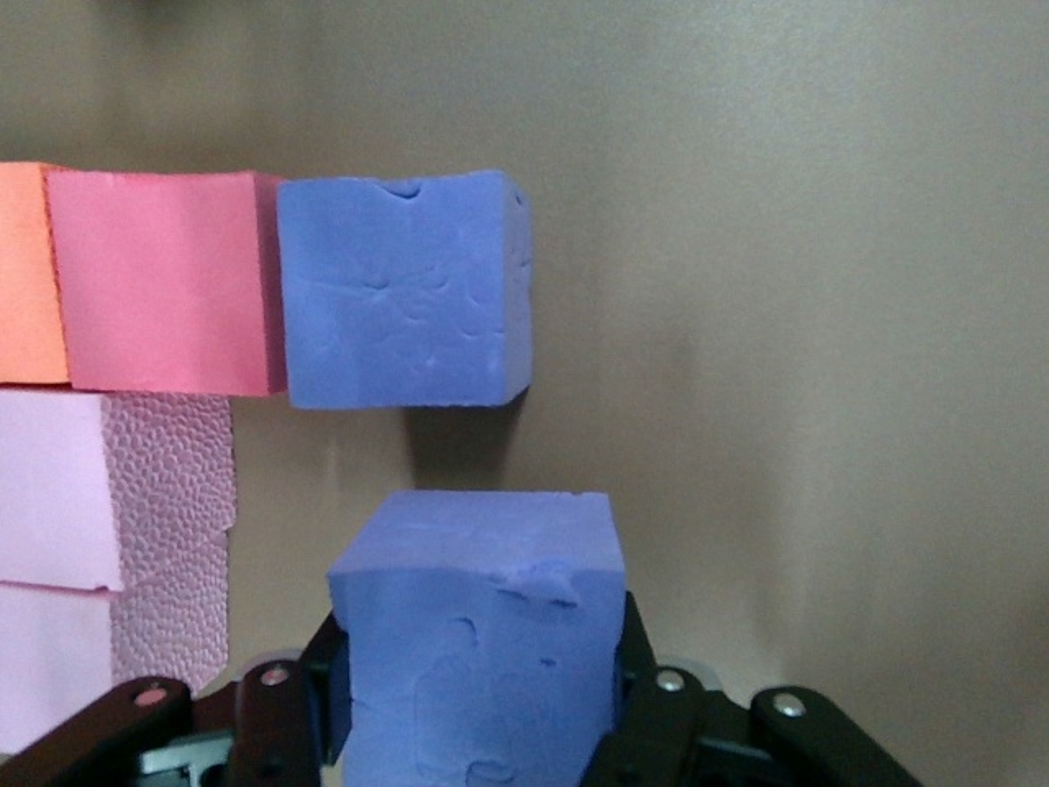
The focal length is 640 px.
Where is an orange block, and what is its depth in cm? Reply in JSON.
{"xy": [25, 271], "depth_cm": 17.3}
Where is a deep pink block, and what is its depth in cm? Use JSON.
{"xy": [156, 279], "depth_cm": 16.9}
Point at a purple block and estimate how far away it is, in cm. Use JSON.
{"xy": [481, 658], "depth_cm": 13.0}
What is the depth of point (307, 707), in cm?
10.6
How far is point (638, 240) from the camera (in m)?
0.21
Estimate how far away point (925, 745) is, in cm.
22.4
